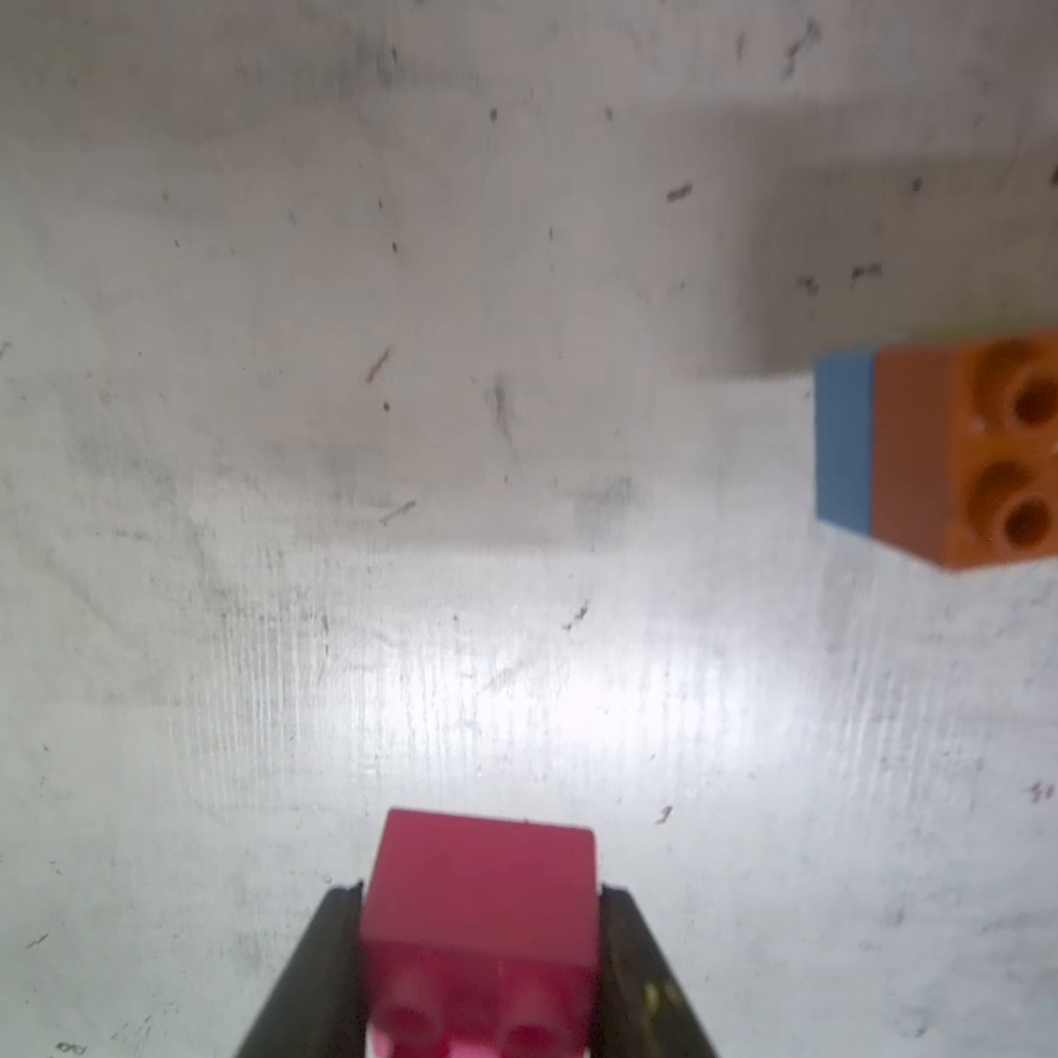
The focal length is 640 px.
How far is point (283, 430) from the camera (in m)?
0.176
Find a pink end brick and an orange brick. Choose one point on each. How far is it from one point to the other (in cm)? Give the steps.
Pink end brick: pixel (477, 927), depth ≈ 8.9 cm
Orange brick: pixel (1017, 429), depth ≈ 10.2 cm
Gap across the image ≈ 10.9 cm
Depth gap = 10.2 − 8.9 = 1.3 cm
Straight-line distance = √(gap across the image² + depth gap²) = √(10.9² + 1.3²) = 11.0 cm
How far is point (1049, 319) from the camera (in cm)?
16.2
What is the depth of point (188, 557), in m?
0.186
